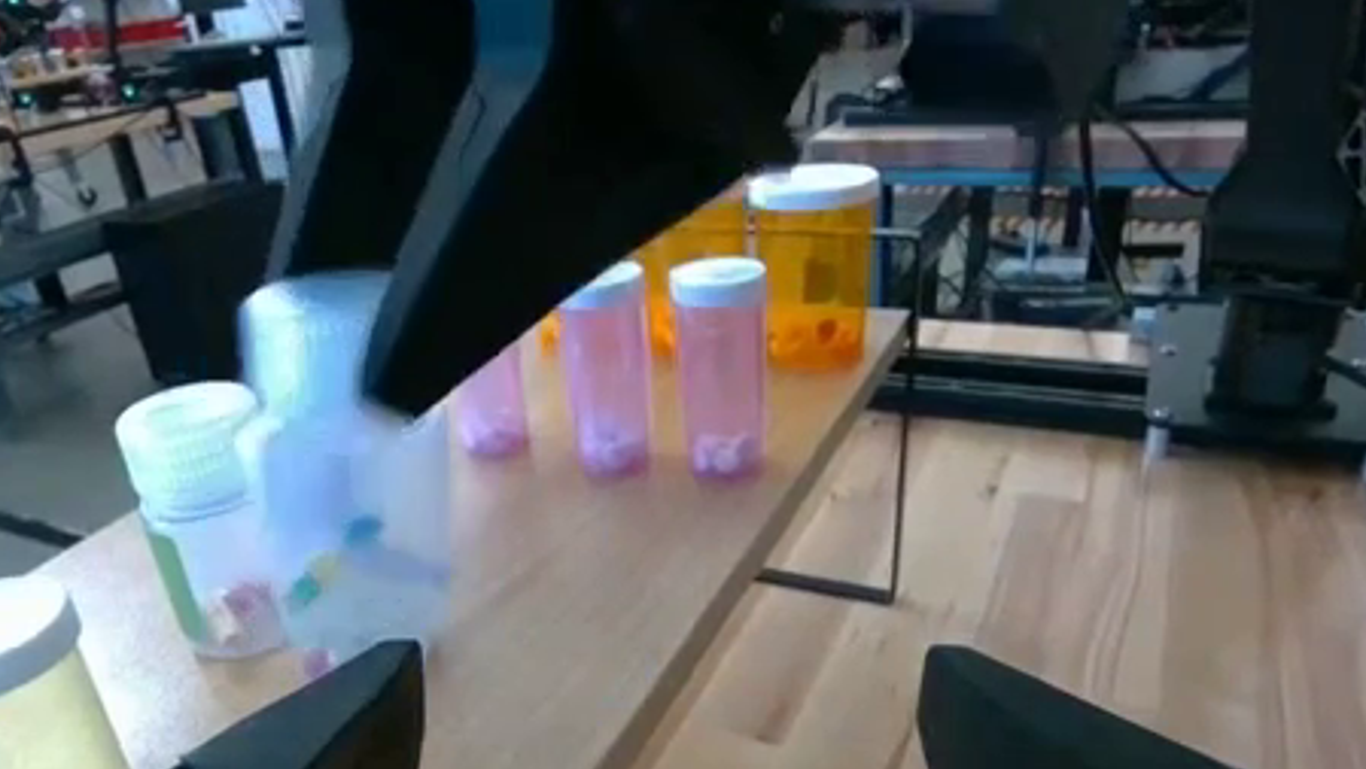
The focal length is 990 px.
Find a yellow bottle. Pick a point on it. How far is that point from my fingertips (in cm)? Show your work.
Where the fingertips would meet: pixel (694, 693), depth: about 11.0 cm
Yellow bottle: pixel (816, 199), depth: about 33.8 cm
Ahead = object depth - fingertip depth = 33.8 - 11.0 = 22.8 cm
Right of the fingertips: about 6.4 cm
Down from the fingertips: about -13.0 cm
Distance = sqrt(ahead^2 + right^2 + down^2) = sqrt(22.8^2 + 6.4^2 + (-13.0)^2) = 27.0 cm
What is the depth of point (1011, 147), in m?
1.487
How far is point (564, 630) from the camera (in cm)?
23.9
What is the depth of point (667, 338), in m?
0.397
